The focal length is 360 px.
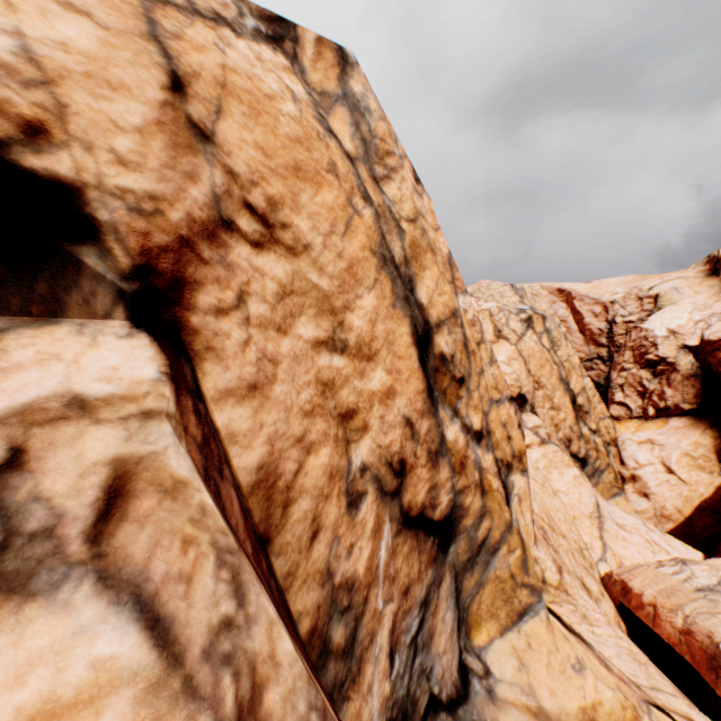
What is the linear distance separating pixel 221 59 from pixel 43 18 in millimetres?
2228

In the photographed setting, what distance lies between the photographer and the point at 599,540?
1978 cm

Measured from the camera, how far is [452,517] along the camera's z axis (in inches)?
331

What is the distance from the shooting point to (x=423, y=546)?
24.1 ft

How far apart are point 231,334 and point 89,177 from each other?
6.26ft

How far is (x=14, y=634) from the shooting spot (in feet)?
5.56

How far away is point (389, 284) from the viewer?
730 centimetres

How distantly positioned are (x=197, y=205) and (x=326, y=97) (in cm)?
476

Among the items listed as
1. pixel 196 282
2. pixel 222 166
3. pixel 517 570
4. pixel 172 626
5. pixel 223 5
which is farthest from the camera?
pixel 517 570

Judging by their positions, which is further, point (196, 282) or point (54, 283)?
point (196, 282)

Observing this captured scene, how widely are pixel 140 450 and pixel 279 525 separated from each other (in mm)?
2528

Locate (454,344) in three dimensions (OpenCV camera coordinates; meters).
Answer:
(2.37, -0.41, 9.09)

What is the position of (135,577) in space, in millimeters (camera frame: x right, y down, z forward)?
(-1211, 1168, 1942)

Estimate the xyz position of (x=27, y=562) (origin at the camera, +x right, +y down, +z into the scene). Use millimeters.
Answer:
(-1738, 1056, 1882)

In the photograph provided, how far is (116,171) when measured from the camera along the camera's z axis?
349 centimetres

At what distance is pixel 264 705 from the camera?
1983 mm

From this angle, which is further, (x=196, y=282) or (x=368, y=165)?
(x=368, y=165)

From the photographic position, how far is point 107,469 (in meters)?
2.29

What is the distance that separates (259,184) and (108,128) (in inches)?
77.7

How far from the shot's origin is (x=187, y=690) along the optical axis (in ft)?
5.64

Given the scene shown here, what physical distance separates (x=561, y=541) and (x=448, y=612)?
10592 mm

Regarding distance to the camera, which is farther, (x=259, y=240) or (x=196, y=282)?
(x=259, y=240)

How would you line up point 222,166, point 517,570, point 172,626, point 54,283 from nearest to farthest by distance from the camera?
point 172,626 → point 54,283 → point 222,166 → point 517,570
